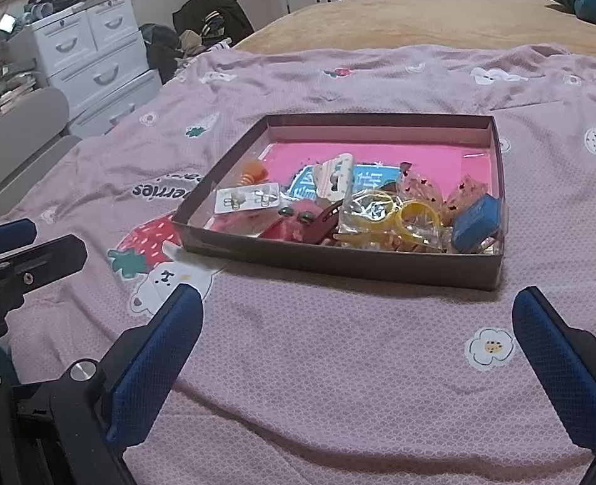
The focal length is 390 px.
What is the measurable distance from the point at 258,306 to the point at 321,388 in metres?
0.092

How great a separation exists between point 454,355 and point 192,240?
0.849 feet

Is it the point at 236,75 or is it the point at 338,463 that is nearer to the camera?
the point at 338,463

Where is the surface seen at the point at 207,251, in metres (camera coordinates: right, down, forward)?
(-0.088, 0.010, 0.371)

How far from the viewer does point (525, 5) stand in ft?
3.310

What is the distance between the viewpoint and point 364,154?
17.63 inches

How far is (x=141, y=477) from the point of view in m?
0.218

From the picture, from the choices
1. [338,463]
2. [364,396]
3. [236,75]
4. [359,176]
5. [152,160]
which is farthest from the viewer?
[236,75]

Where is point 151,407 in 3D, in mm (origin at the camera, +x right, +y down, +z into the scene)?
(-38, 42, 86)

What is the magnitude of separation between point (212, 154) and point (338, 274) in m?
0.281

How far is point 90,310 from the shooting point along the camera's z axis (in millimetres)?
339

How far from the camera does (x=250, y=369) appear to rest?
26.8 centimetres

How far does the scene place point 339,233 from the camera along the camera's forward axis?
31.2 centimetres

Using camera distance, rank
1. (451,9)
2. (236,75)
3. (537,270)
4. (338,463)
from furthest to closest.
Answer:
(451,9), (236,75), (537,270), (338,463)

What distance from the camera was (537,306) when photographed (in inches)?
3.58

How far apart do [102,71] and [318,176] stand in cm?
142.8

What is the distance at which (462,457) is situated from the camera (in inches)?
7.10

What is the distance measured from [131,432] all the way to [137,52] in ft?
5.944

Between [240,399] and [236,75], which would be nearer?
[240,399]

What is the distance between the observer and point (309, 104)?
570 millimetres

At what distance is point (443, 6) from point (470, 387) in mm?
1364

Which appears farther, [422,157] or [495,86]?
[495,86]

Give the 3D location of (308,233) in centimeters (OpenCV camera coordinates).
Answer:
(0.9, -0.8, 34.3)
